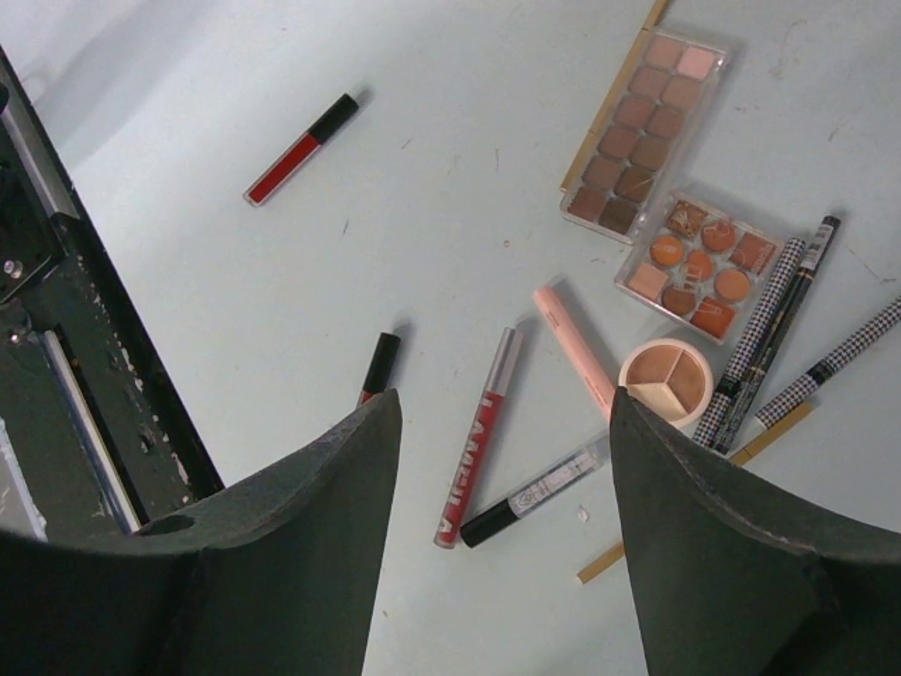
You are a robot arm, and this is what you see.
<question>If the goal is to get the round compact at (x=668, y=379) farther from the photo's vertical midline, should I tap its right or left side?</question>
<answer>left</answer>
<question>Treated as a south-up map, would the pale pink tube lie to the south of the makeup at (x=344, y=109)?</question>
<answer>no</answer>
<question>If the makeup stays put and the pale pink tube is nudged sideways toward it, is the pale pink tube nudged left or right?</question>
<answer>left</answer>
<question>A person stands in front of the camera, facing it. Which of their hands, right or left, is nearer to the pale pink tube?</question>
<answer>left</answer>
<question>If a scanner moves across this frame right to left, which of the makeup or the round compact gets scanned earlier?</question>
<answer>the round compact</answer>
